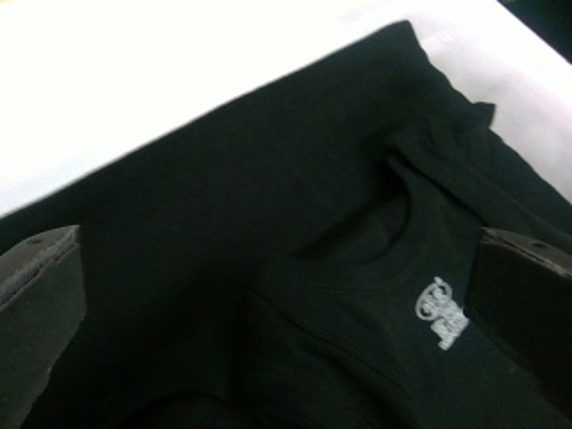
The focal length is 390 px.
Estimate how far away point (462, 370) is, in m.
0.187
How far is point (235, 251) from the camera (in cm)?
17.7
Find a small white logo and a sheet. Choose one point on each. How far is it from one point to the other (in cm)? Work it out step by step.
Small white logo: pixel (444, 313), depth ~ 20.1 cm
Sheet: pixel (86, 99), depth ~ 19.2 cm
Difference in the image plane ~ 21.2 cm
Depth difference = 20.1 - 19.2 = 0.9 cm
Straight-line distance = sqrt(difference in the image plane**2 + depth difference**2) = sqrt(21.2**2 + 0.9**2) = 21.2 cm
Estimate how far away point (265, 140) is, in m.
0.215
